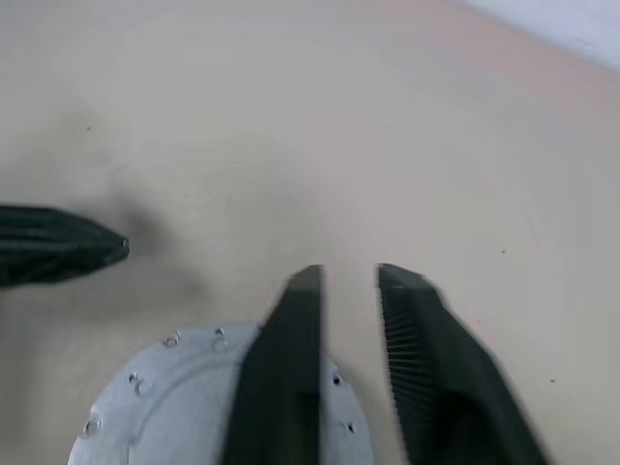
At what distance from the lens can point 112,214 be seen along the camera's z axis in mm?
219

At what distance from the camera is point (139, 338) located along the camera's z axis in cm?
17.2

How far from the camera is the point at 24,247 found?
0.450 feet

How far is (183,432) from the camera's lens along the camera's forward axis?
115mm

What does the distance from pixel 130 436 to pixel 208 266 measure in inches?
3.91

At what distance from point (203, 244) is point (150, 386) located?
10.0cm

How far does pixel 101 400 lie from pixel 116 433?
12mm

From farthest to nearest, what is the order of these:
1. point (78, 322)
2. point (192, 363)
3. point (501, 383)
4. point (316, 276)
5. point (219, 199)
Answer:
point (219, 199)
point (78, 322)
point (192, 363)
point (316, 276)
point (501, 383)

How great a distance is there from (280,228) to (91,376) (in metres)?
0.119

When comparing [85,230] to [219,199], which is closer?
[85,230]

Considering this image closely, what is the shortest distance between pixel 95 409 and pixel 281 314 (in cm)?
8.5

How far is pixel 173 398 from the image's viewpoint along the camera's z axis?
0.120m

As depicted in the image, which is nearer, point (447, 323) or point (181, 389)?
point (447, 323)

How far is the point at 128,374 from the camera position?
124 mm

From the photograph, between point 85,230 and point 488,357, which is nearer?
point 488,357

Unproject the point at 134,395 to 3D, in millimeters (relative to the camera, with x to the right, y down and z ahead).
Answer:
(-55, 52, 120)

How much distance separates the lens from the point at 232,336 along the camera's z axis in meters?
0.137

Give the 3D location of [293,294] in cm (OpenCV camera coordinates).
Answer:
(-0.3, 1.3, 8.0)

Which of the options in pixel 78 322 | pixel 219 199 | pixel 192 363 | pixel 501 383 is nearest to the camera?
pixel 501 383

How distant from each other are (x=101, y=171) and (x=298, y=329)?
222 millimetres

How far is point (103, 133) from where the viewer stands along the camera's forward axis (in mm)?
266

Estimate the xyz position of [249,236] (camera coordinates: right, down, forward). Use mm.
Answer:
(-32, 3, 219)

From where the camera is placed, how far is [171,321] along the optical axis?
17.9 centimetres
